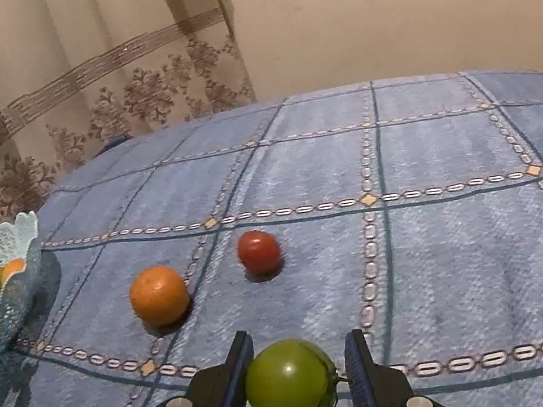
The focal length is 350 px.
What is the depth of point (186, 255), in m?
0.26
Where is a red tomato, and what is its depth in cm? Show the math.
Location: (256, 247)
Opposite edges: (237, 252), (280, 252)
Apparent size = 280 - 237 = 43 px
Real size ≈ 2.6 cm
Depth = focal length × real size / apparent size = 350 × 2.6 / 43 = 21.2 cm
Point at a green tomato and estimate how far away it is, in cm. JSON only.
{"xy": [291, 379], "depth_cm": 9.4}
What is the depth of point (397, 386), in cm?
8.6
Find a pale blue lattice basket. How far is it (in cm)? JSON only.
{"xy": [16, 240], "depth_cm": 31.3}
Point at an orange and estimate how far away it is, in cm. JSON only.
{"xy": [160, 298], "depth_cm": 19.5}
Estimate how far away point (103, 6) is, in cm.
51.0
